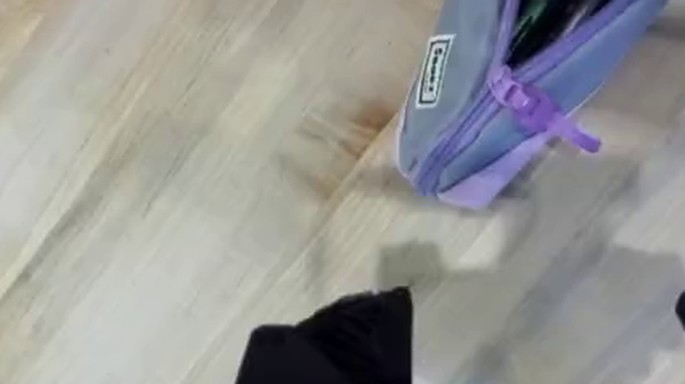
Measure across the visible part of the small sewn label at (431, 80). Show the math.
Actual span: about 3.8 cm
Opposite edges: (425, 106), (442, 36)
Span in pixels = sqrt((442 - 425)^2 + (106 - 36)^2) = 72 px
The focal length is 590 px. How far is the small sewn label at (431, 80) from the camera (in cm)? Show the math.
Depth = focal length * actual span / span in pixels = 590 * 3.8 / 72 = 31.1 cm
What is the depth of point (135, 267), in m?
0.40
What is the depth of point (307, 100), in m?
0.38
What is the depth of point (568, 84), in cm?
28.3
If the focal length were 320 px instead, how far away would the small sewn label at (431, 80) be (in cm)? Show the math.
Depth = focal length * actual span / span in pixels = 320 * 3.8 / 72 = 16.9 cm
